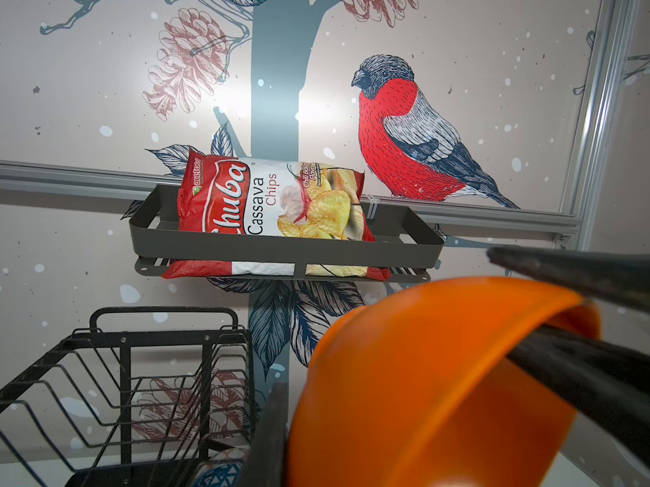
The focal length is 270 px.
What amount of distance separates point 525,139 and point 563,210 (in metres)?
0.166

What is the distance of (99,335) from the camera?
301 mm

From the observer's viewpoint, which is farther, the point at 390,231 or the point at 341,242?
the point at 390,231

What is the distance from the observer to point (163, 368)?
18.63 inches

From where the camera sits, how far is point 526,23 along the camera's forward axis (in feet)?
1.795

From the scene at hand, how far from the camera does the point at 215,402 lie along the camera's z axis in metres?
0.506

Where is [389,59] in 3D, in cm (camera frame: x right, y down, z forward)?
(11.4, -31.1, 50.0)

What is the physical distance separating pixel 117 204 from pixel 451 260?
63.1 cm

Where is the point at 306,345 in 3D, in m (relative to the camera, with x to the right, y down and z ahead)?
(-0.040, 0.187, 0.544)

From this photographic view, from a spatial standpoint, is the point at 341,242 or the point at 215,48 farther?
the point at 215,48

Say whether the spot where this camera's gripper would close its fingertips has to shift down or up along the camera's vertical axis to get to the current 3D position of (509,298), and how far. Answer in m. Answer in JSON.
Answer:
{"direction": "up", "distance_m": 0.038}

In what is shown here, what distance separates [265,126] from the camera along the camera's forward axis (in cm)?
46.3

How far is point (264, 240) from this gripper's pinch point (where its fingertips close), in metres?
0.236

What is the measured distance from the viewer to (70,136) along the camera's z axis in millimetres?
380

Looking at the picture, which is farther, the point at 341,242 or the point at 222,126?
the point at 222,126

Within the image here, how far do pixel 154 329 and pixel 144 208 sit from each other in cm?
24.0

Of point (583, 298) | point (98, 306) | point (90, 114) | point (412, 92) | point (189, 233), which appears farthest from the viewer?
point (412, 92)

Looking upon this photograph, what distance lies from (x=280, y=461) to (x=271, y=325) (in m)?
0.476

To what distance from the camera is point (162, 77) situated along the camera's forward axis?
0.406 meters

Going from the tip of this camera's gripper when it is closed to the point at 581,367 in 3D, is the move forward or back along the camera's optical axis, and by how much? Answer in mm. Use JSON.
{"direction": "back", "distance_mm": 27}

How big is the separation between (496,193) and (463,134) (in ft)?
0.446

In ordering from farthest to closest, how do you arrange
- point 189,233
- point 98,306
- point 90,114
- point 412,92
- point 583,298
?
point 412,92
point 98,306
point 90,114
point 189,233
point 583,298

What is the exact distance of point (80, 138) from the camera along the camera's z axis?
0.384m

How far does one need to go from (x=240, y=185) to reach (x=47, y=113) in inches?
12.43

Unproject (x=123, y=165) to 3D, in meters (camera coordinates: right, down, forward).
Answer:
(-0.323, -0.116, 0.407)

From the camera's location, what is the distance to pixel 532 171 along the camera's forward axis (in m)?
0.602

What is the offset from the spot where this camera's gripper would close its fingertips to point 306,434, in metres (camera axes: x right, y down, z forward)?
(0.005, -0.008, -0.030)
